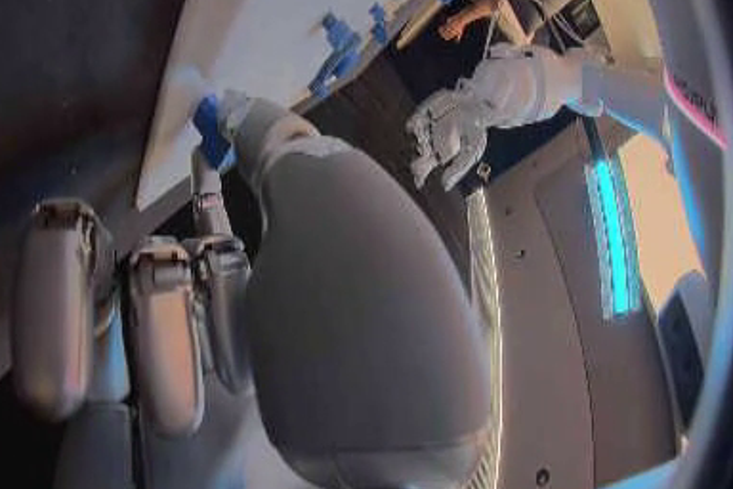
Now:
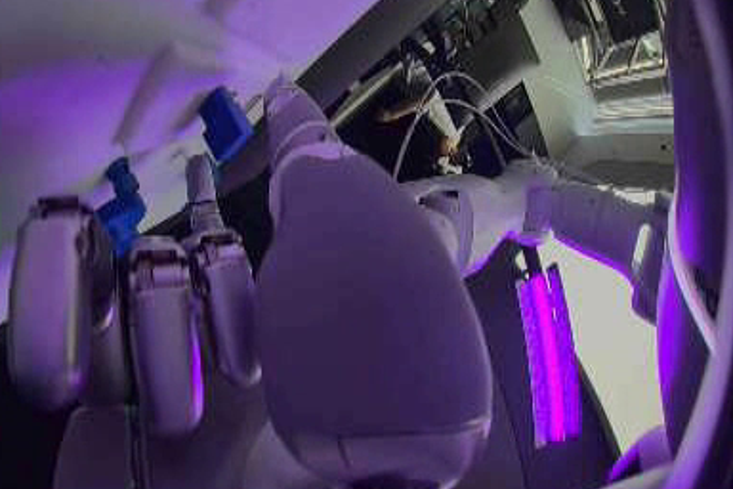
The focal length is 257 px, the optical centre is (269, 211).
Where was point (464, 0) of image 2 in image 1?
out of view
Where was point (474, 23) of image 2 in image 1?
out of view
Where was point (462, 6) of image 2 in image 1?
out of view
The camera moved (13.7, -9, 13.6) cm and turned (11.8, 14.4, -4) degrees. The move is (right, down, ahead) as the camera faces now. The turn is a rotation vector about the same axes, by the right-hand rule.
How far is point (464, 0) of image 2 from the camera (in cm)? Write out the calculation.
In image 1: out of view, so can't triangulate
Depth ≈ 87.0 cm
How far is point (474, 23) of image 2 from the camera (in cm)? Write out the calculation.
In image 1: out of view, so can't triangulate
Depth ≈ 89.8 cm
